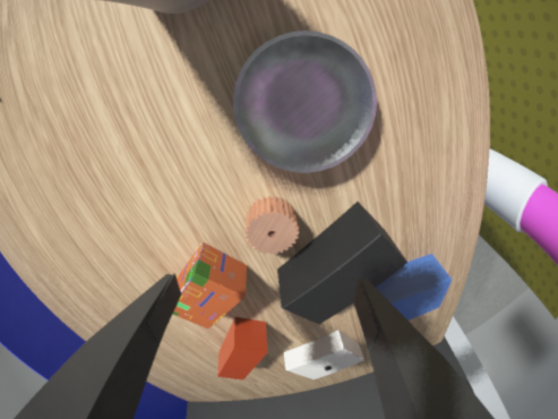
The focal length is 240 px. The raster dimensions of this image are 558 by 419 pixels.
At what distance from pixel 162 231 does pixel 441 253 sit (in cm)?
30.7

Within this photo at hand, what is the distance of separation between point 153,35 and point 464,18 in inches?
9.66

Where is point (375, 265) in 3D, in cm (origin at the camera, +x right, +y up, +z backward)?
(7.2, -4.3, -16.7)

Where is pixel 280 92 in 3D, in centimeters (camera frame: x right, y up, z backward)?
(0.0, 7.5, -14.1)

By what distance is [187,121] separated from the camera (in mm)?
149

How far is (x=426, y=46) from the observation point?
12.7cm

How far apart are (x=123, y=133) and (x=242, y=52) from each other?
0.10 meters

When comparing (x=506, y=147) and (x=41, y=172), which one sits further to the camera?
(x=506, y=147)

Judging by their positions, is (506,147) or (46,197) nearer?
(46,197)

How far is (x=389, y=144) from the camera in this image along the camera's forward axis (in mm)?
168

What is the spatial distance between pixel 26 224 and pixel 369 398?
680 millimetres

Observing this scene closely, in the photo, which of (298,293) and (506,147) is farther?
(506,147)

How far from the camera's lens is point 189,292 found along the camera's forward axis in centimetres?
17.9

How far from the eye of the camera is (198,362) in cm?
33.7

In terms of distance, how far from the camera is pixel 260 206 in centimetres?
17.7

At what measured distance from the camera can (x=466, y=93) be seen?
0.15m

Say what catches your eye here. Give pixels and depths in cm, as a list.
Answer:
- box [337, 265]: 16.7 cm
- bowl [305, 101]: 14.5 cm
- gear [271, 221]: 16.9 cm
- block [417, 287]: 20.9 cm

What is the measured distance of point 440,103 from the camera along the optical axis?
5.96 inches
